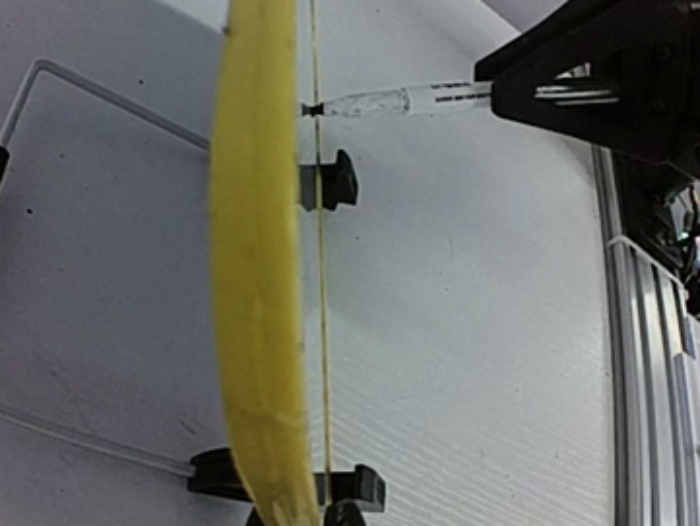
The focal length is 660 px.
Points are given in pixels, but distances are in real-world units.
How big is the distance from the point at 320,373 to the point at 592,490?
0.182 metres

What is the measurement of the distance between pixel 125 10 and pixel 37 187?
0.136 m

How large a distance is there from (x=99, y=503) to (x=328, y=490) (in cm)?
8.2

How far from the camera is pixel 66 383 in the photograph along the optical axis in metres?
0.219

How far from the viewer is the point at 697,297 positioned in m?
0.528

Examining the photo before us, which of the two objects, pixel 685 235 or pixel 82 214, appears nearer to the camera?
pixel 82 214

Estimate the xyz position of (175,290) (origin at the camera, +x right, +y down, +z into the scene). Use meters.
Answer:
(-0.072, 0.012, 0.266)

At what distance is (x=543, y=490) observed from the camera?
32.4 cm

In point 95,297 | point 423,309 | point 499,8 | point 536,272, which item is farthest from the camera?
point 499,8

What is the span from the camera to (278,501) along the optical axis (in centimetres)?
6.3

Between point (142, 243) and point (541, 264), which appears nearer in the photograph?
point (142, 243)

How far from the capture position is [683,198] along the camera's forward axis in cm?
59.0

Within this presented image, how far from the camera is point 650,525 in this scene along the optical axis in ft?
1.130

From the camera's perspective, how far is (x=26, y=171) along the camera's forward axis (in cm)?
25.0

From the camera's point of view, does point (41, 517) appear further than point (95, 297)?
No

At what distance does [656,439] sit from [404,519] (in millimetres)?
207

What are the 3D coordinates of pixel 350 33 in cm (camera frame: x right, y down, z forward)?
(0.1, -16.1, 44.7)

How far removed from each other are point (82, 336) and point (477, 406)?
0.195m

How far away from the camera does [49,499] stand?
0.195m

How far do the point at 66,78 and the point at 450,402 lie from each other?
24.3 centimetres

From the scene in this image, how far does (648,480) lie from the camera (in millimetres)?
365

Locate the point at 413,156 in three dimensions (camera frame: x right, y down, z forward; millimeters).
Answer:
(40, -67, 410)

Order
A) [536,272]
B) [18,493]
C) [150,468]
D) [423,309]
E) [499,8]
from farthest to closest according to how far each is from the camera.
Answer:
[499,8] > [536,272] > [423,309] > [150,468] > [18,493]
